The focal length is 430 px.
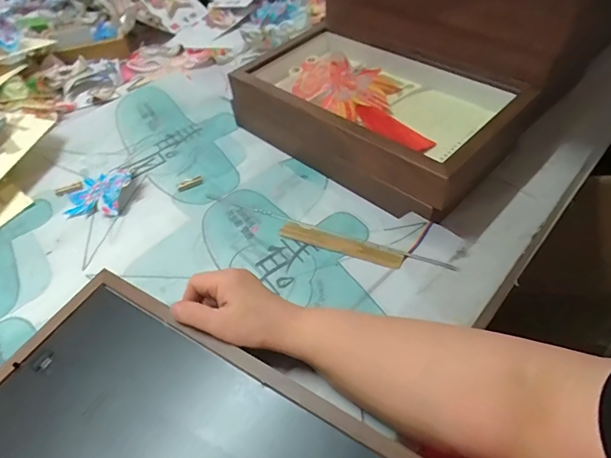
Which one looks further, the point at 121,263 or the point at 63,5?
the point at 63,5

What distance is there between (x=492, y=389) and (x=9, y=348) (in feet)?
1.509

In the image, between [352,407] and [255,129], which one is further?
[255,129]

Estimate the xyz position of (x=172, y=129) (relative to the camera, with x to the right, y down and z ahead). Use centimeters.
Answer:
(-21.4, -16.0, 68.4)

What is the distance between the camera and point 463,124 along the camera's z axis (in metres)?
0.555

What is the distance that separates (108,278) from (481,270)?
0.390 m

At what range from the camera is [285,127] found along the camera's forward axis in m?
0.570

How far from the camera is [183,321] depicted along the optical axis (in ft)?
1.243

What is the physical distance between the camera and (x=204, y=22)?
916 mm

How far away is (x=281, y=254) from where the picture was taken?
48.7 cm

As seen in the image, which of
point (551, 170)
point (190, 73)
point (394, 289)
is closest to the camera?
point (394, 289)

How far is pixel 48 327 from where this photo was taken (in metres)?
0.404

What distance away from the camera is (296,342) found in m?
0.356

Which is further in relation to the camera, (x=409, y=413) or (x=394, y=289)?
(x=394, y=289)

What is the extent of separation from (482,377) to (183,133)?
0.548 meters

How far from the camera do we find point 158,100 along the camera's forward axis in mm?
702

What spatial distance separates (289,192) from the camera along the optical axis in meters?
0.551

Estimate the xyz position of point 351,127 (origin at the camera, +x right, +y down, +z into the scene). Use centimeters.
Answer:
(5.2, -11.4, 48.2)

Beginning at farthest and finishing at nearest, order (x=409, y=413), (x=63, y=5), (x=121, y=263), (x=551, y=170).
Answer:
(x=63, y=5) → (x=551, y=170) → (x=121, y=263) → (x=409, y=413)

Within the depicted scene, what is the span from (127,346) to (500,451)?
0.314 m

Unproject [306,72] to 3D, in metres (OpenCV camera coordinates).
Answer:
(0.002, -0.228, 0.619)

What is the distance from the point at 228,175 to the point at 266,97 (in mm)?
117

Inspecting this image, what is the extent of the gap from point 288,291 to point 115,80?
23.34 inches
